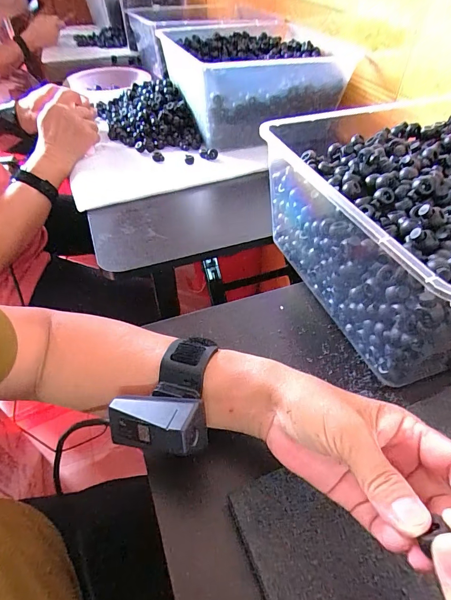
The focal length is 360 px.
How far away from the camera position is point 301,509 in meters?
0.252

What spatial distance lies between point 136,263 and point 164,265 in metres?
0.035

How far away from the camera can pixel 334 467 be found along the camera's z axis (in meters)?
0.229

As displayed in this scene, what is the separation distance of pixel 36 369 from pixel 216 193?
0.403m

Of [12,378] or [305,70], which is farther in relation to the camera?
[305,70]

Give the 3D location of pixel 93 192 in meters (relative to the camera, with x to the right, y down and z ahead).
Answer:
(-0.237, -0.194, 0.648)

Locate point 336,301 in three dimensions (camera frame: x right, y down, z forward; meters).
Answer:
(0.113, 0.002, 0.367)

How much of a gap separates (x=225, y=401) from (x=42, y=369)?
0.502 feet

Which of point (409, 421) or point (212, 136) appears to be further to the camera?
point (212, 136)

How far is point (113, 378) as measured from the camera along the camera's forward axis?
28.1 centimetres

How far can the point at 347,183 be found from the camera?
1.151 ft

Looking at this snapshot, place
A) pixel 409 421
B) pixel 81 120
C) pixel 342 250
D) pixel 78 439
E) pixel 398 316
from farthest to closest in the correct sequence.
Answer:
pixel 78 439, pixel 81 120, pixel 342 250, pixel 398 316, pixel 409 421

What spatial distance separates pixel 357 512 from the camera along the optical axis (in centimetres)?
22.1

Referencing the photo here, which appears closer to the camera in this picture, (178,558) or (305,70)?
(178,558)

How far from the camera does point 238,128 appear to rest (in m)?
0.654

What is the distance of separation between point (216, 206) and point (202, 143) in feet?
0.530

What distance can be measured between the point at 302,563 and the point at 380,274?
0.688 feet

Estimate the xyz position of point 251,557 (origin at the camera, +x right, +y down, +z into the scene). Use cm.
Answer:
(1.7, 16.5, 23.0)

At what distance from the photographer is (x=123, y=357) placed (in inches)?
11.12

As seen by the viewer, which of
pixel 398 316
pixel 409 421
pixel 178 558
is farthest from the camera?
pixel 398 316

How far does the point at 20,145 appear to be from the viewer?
29.17 inches

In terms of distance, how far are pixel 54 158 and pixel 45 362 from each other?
1.484 ft

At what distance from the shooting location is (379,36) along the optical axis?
634 mm
